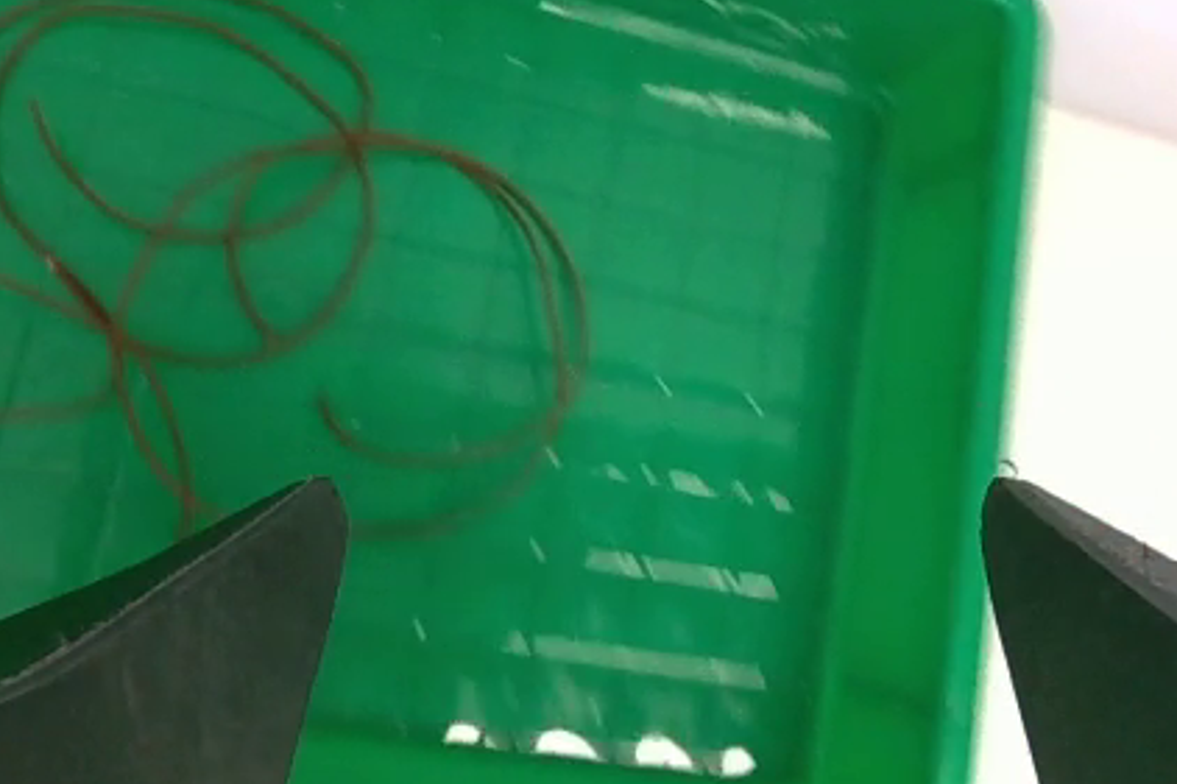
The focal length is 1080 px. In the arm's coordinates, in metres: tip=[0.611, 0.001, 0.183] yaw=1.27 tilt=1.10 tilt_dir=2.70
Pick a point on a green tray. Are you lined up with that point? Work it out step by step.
Green tray: at (684, 671)
Where the gripper would land, going straight down: (483, 559)
Error right in the picture ≈ 0.057 m
Error up in the picture ≈ -0.031 m
Picture right, in the arm's axes = (cos(yaw), sin(yaw)) = (cos(1.27), sin(1.27)) = (0.296, 0.955)
Picture up, in the arm's axes = (-sin(yaw), cos(yaw)) = (-0.955, 0.296)
Move = error right · picture right + error up · picture up = 0.057 · (0.296, 0.955) + (-0.031) · (-0.955, 0.296) = (0.046, 0.045) m
Target = tip + move = (0.611, 0.001) + (0.046, 0.045) = (0.657, 0.046) m
Length of the move = √(0.046² + 0.045²) = 0.064 m
Lined up (within 0.02 m)? 0.064 ≥ 0.02, so no
